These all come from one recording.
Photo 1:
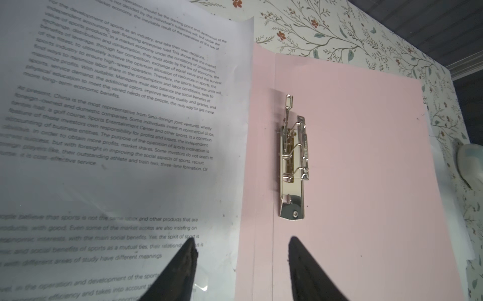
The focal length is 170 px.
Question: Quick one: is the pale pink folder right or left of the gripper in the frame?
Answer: Right.

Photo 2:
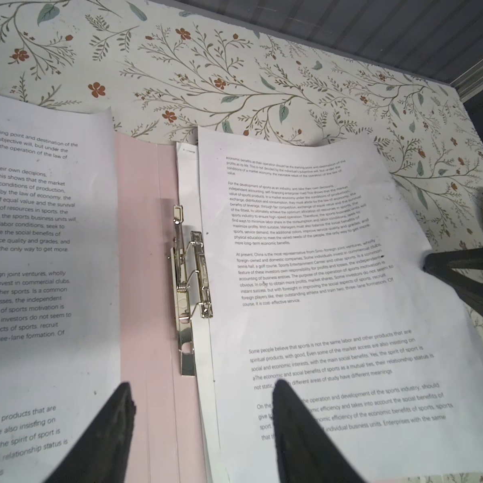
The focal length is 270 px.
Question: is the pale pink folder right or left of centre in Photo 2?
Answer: Left.

